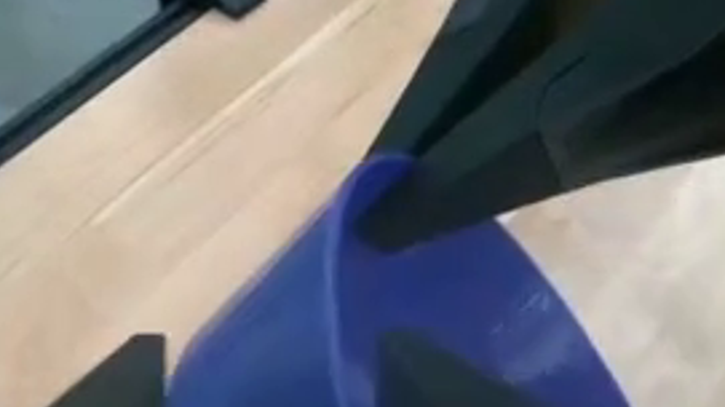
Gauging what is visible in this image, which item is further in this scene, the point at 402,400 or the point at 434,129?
the point at 434,129

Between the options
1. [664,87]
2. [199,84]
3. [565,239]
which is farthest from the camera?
[199,84]

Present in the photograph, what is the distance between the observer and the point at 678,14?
0.14 meters

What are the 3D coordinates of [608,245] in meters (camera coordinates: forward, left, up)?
(0.365, -0.094, -0.016)

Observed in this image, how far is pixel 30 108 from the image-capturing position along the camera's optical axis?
399mm

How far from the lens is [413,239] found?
0.16 metres

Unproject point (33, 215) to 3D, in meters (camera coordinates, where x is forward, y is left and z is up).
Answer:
(0.355, 0.140, -0.005)

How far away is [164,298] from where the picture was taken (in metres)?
0.33

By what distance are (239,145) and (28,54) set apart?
1.36m

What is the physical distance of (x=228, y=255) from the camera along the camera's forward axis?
1.142ft

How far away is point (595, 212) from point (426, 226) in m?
0.23

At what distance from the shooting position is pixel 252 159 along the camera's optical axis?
0.39m

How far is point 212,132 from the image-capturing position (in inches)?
15.55

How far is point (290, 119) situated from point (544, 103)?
26.0 centimetres

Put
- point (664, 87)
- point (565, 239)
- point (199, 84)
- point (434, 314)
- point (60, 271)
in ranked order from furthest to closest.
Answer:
point (199, 84), point (565, 239), point (60, 271), point (434, 314), point (664, 87)

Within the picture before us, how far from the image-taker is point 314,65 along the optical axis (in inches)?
16.97

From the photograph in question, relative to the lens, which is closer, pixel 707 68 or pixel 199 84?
pixel 707 68

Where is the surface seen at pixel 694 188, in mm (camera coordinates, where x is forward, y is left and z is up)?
(388, -133, 6)

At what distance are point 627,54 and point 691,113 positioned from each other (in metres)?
0.02

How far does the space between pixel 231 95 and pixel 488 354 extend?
25.1 centimetres

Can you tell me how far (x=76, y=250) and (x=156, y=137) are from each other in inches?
2.82

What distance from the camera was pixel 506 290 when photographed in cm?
19.9

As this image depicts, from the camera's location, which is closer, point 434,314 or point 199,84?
point 434,314
